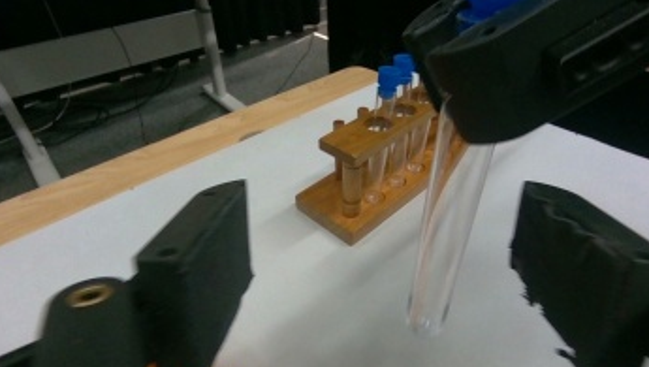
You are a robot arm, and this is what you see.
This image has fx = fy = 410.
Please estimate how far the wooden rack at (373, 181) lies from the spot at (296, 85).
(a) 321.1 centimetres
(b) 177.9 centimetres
(b)
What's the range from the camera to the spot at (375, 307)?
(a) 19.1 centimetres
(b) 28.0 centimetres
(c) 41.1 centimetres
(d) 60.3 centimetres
(b)
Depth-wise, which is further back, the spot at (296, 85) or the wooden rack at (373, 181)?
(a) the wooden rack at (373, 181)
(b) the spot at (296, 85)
(b)
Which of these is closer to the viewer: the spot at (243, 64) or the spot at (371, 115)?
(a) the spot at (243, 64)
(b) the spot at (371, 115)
(b)
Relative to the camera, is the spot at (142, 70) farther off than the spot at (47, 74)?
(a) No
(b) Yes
(b)
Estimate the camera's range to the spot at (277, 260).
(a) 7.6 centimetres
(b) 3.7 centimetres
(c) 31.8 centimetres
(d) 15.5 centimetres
(c)
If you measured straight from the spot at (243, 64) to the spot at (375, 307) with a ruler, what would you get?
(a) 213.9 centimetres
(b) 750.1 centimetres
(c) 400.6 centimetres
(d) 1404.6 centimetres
(a)
